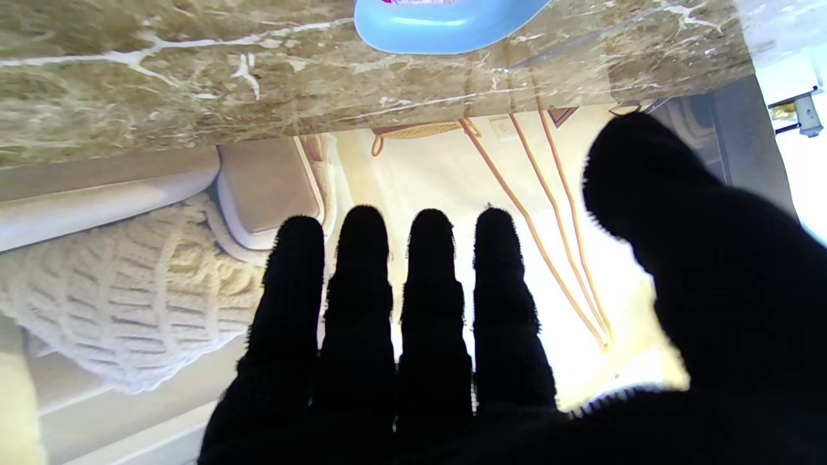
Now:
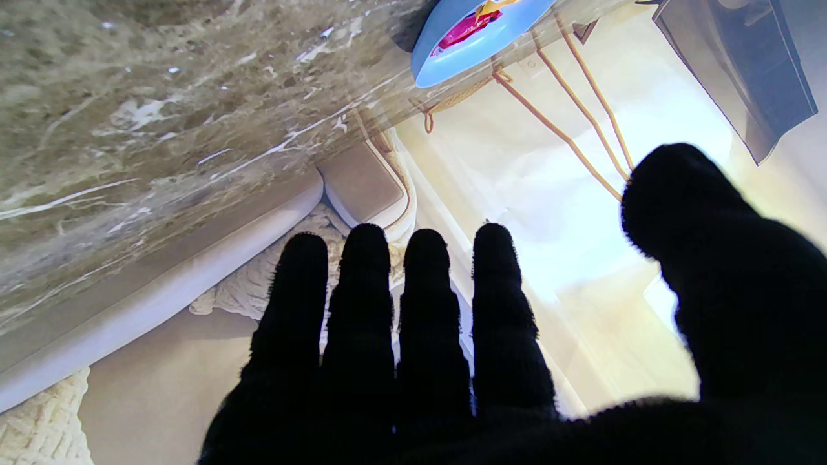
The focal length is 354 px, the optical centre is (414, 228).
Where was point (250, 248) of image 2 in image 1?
[76, 223]
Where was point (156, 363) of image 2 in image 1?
out of view
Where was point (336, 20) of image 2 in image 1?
out of view
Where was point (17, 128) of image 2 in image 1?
out of view
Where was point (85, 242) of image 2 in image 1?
out of view
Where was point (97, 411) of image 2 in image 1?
out of view
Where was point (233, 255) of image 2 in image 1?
[44, 226]
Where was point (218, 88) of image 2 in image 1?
out of view
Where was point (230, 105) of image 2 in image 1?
out of view
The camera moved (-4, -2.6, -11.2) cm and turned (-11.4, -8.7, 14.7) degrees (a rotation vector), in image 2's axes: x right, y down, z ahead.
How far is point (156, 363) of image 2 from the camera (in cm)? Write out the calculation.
Same point in image 1: out of view, so can't triangulate
Estimated depth ≈ 45.7 cm
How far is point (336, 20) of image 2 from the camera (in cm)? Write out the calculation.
Same point in image 1: out of view, so can't triangulate
Estimated depth ≈ 18.6 cm
